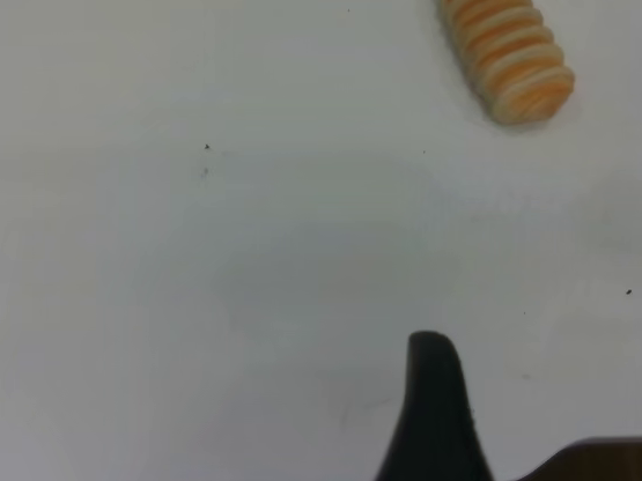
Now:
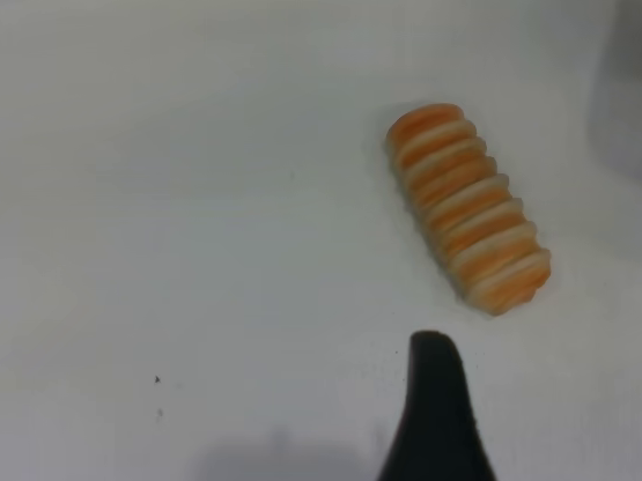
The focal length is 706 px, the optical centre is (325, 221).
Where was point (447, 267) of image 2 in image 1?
[477, 85]
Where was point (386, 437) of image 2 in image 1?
[408, 216]
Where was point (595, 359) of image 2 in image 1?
[609, 176]
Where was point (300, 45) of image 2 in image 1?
out of view
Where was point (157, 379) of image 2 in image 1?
[206, 147]
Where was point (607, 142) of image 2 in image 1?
[635, 13]
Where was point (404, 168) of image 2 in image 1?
[448, 1]
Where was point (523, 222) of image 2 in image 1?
[551, 44]
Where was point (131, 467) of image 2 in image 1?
[175, 212]
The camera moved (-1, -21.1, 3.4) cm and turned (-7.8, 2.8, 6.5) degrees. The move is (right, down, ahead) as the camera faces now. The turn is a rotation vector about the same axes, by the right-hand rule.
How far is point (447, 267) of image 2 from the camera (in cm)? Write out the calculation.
In image 1: (477, 85)
Lens distortion: small
With the camera's turn undone = (477, 85) rotated by (7.8, -2.8, -6.5) degrees = (424, -31)
Parallax in y = -31 - 267 = -298 px
Pixels from centre = -31 - 221 = -252 px
Depth = (focal length * move down - pixels from centre * move ahead) / parallax = (706 * (-21.1) - (-252) * 3.4) / (-298) = (-14896.6 - (-856.8)) / (-298) = -14039.8 / (-298) = 47.1 cm
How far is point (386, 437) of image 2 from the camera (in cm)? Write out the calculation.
In image 1: (408, 216)
Lens distortion: small
With the camera's turn undone = (408, 216) rotated by (7.8, -2.8, -6.5) degrees = (367, 112)
Parallax in y = 112 - 437 = -325 px
Pixels from centre = 112 - 221 = -109 px
Depth = (focal length * move down - pixels from centre * move ahead) / parallax = (706 * (-21.1) - (-109) * 3.4) / (-325) = (-14896.6 - (-370.6)) / (-325) = -14526 / (-325) = 44.7 cm
